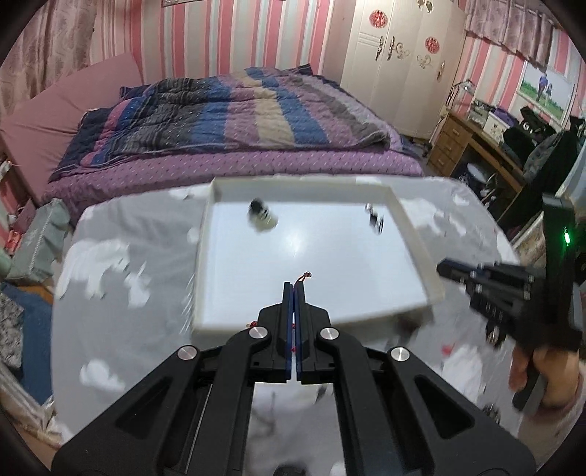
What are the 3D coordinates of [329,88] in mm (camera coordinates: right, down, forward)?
(338, -1322, 1731)

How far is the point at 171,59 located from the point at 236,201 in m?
2.65

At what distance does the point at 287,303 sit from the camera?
0.329 ft

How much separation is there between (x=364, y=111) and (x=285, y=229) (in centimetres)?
142.0

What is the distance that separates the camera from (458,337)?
254 mm

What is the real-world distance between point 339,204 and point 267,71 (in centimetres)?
232.1

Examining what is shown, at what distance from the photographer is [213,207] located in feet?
1.14

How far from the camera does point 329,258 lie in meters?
0.32

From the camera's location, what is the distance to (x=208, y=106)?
117.7cm

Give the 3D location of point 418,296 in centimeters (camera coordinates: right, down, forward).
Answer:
(18.9, 9.4, 29.5)

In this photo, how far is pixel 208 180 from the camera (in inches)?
35.21

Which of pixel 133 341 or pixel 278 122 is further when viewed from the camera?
pixel 278 122

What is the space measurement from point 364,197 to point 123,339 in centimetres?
44.3

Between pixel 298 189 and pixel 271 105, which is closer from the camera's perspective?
pixel 298 189

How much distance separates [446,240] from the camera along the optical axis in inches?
14.98

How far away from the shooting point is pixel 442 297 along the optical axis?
10.26 inches

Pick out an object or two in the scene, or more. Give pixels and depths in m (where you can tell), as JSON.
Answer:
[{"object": "white tray", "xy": [378, 262], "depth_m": 0.326}, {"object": "red cord", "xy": [302, 277]}]

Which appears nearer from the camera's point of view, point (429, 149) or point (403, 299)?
point (403, 299)
